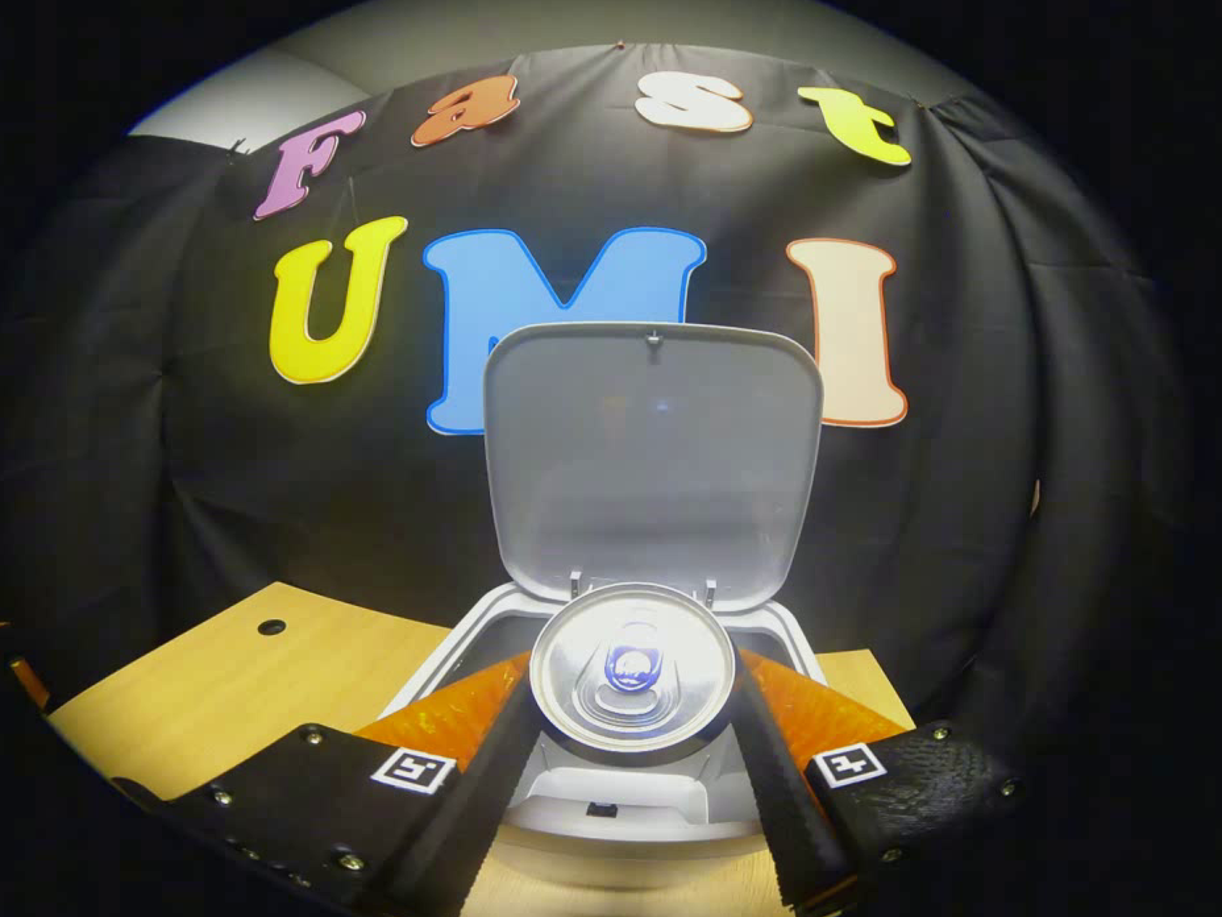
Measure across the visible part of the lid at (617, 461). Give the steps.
Actual span ~ 20.1 cm
Edges: (486, 452), (811, 475)
Apparent span = sqrt((811 - 486)**2 + (475 - 452)**2) = 326 px
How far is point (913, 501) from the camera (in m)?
0.506
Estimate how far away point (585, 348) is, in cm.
21.4
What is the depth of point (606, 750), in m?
0.096
